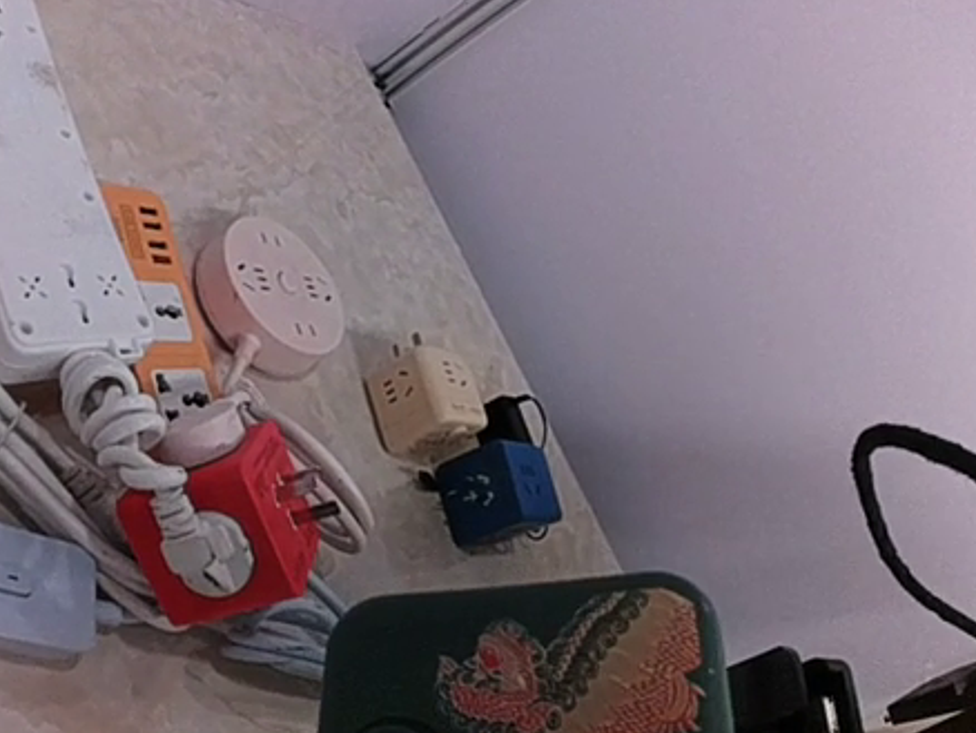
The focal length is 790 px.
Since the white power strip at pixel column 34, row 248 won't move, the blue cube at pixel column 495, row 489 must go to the left in the image to meet it.
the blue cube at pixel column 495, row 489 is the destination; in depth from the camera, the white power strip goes farther
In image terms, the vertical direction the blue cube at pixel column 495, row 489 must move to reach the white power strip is up.
